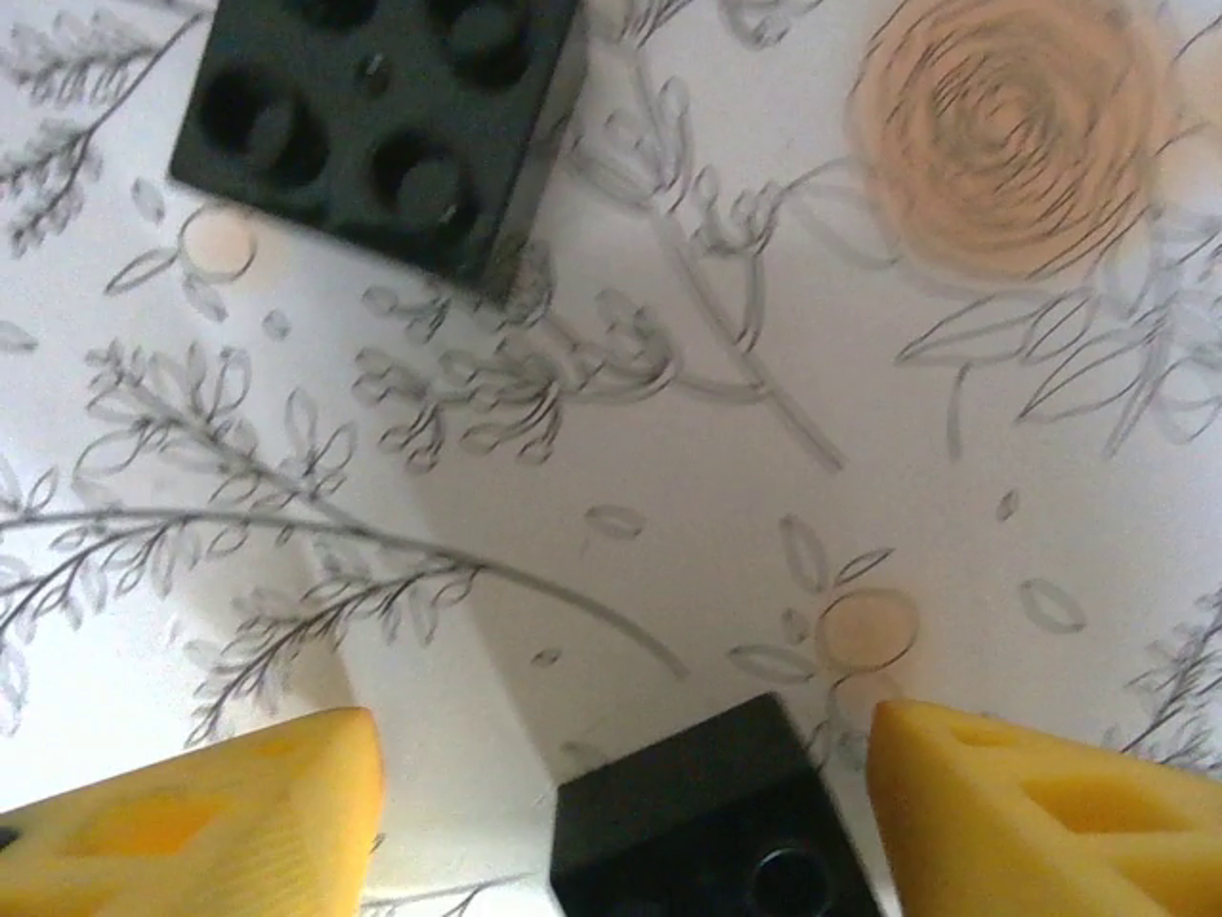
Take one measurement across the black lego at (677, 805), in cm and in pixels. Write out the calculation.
True span ≈ 3.3 cm
Edge pixels: (556, 805), (833, 805)
Span in the image = 833 - 556 = 277 px
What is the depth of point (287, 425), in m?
0.091
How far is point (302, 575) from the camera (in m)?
0.093
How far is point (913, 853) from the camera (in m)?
0.081
